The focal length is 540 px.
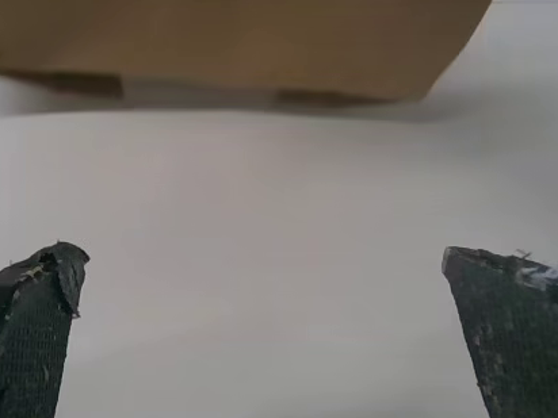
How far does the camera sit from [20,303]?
0.071 meters

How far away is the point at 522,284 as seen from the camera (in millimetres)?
82

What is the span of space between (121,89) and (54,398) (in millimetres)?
194

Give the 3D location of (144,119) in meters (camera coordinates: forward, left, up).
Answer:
(0.239, 0.062, 0.041)

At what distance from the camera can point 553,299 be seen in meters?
0.076

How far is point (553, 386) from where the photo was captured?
7.5 centimetres

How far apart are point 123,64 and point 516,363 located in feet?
0.635

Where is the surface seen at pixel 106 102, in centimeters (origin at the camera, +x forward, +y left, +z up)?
(24.2, 8.0, 5.0)

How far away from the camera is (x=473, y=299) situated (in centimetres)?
9.5

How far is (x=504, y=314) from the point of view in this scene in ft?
0.282

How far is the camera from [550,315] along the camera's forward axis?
0.248ft

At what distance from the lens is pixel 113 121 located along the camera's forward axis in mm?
233

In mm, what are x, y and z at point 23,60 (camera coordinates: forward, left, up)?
(214, 107, 63)

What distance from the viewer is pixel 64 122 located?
22.6 centimetres

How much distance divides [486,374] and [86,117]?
19.8cm
